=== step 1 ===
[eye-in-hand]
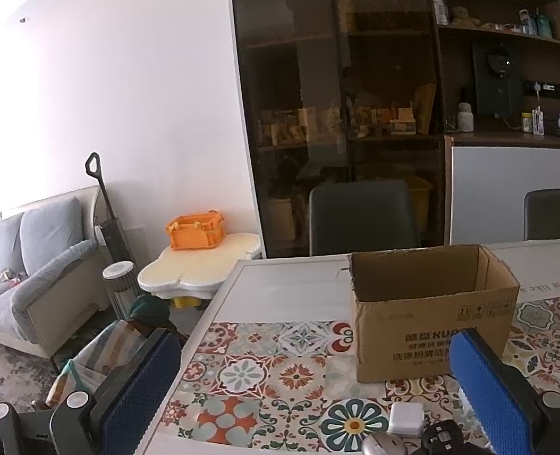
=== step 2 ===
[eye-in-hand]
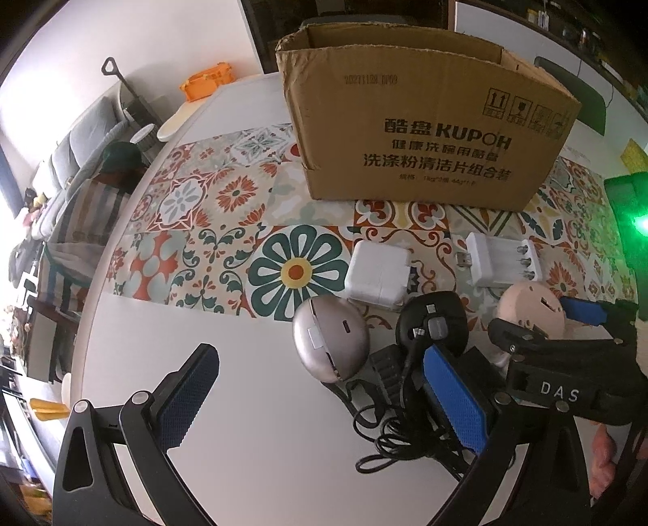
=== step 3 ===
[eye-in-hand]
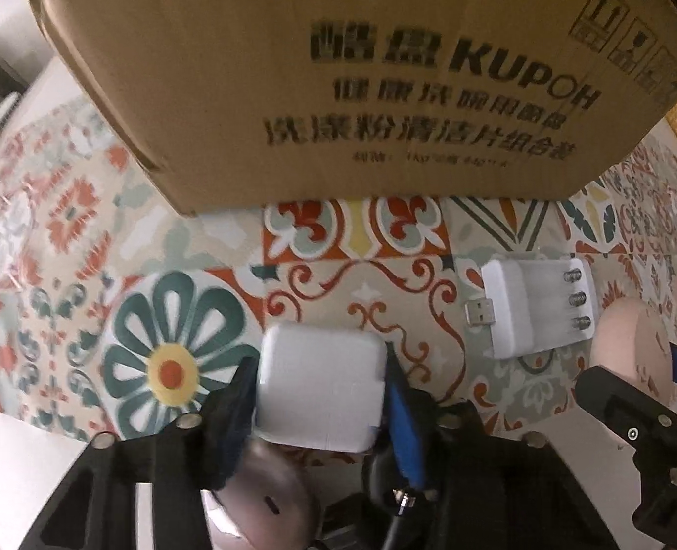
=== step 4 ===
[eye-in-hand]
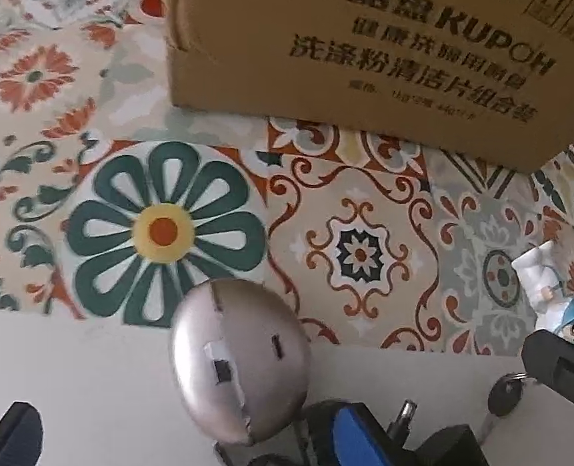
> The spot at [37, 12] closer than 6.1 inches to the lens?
Nope.
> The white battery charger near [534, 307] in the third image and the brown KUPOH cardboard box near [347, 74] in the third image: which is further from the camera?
The white battery charger.
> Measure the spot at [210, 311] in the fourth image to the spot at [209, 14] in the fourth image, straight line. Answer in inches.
Approximately 4.5 inches.
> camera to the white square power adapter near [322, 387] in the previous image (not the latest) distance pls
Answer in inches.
Approximately 3.8 inches.
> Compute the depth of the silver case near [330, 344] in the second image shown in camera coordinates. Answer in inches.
Approximately 6.1 inches.
